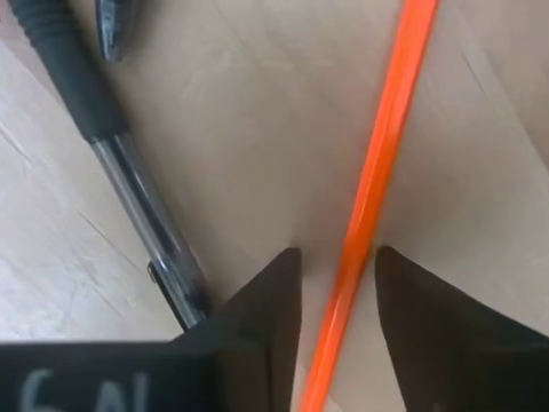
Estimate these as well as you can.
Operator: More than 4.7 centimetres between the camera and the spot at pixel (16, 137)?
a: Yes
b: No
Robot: a
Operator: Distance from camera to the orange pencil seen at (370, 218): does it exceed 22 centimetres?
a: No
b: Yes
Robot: a
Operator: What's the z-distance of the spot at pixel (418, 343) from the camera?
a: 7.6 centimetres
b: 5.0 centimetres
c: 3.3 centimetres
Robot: a
